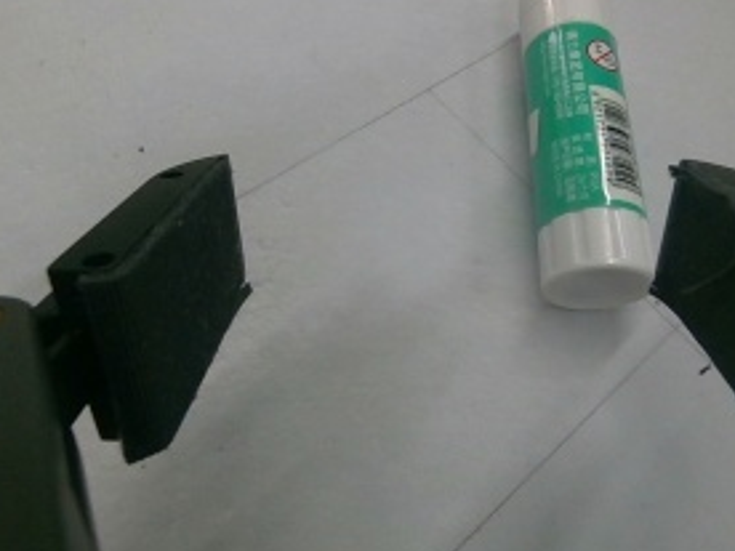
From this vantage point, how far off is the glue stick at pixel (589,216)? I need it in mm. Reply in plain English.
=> The z-distance from the camera to the glue stick at pixel (589,216) is 124 millimetres.
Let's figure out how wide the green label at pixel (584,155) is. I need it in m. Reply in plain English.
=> The physical width of the green label at pixel (584,155) comes out to 0.023 metres.
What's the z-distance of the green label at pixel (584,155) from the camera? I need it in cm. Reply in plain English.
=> From the viewpoint of this photo, the green label at pixel (584,155) is 13.1 centimetres away.
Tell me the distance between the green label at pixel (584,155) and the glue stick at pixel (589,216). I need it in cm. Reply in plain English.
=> Between the green label at pixel (584,155) and the glue stick at pixel (589,216), the distance is 1.6 centimetres.
